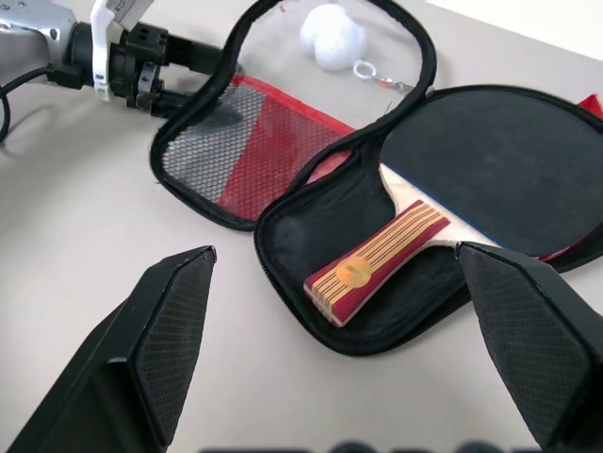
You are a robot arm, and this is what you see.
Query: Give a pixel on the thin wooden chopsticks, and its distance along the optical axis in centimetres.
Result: I can't tell, because I don't see any thin wooden chopsticks.
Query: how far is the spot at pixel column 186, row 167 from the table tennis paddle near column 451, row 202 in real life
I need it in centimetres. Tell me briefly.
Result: About 19.9 centimeters apart.
